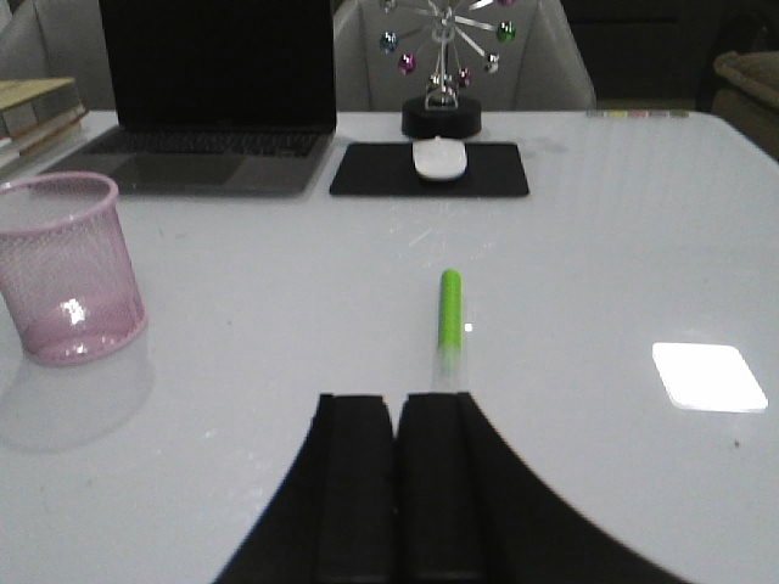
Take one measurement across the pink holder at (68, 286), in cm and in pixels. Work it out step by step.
True size ~ 13.2 cm
Edges: (44, 174), (86, 359)
Size in pixels = sqrt((86 - 44)**2 + (359 - 174)**2) = 190 px
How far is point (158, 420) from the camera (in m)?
0.352
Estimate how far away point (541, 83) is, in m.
0.931
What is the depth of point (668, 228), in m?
0.541
